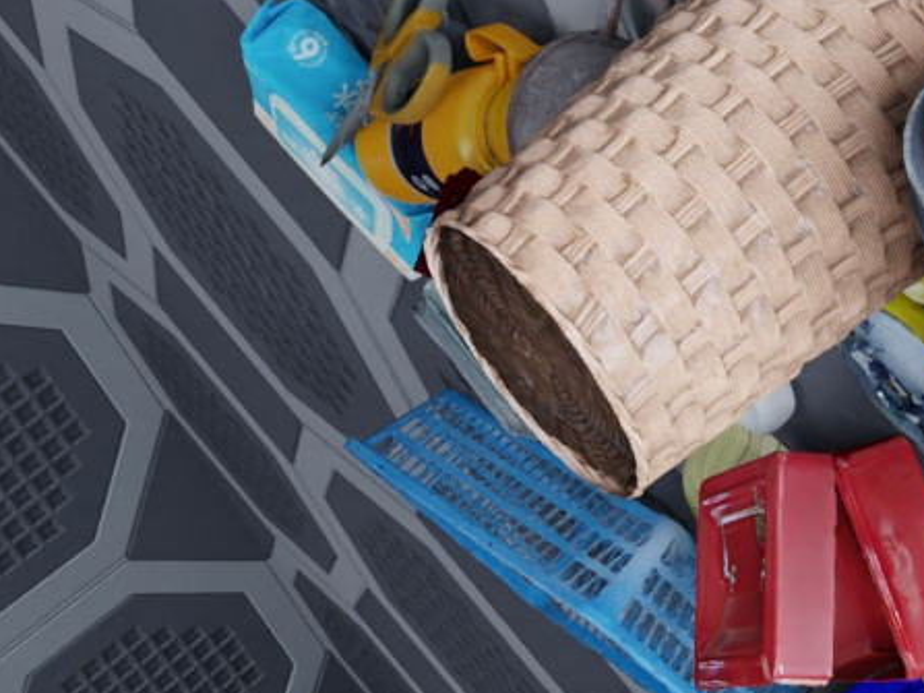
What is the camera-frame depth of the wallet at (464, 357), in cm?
132.1
